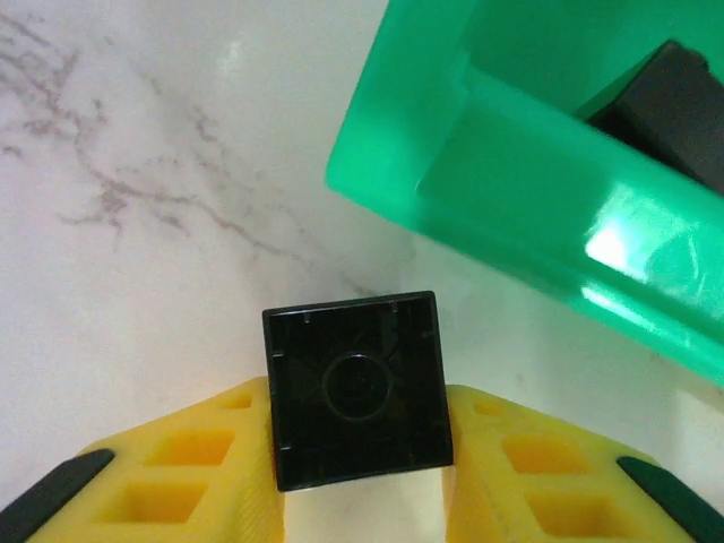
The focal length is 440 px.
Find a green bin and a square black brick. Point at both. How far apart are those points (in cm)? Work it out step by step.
Green bin: at (464, 144), depth ≈ 6.5 cm
Square black brick: at (358, 381), depth ≈ 8.5 cm
Offset across the image ≈ 4.3 cm
Depth offset = 8.5 − 6.5 = 2.0 cm
Straight-line distance = √(offset across the image² + depth offset²) = √(4.3² + 2.0²) = 4.7 cm
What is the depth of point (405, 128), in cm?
6.5
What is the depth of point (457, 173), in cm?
6.8
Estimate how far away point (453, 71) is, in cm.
5.9
